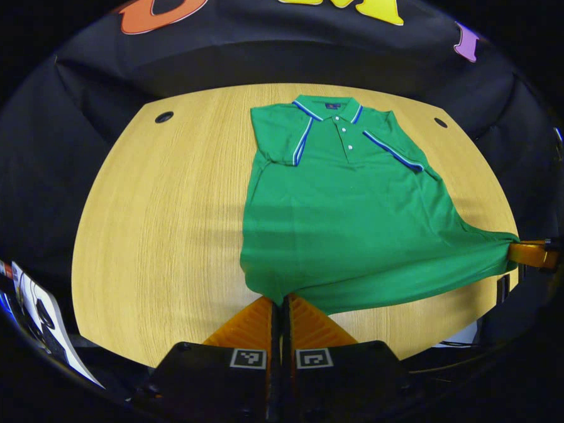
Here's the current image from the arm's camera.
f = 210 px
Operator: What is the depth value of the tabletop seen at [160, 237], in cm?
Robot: About 26.6 cm.
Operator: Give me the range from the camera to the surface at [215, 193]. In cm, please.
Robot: About 30.5 cm.
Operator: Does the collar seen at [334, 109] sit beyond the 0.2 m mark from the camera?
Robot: Yes.
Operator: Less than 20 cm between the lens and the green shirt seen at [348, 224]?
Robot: No.
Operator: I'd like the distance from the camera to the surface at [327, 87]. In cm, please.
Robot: About 46.3 cm.
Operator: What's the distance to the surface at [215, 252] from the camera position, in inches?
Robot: About 10.3 in.
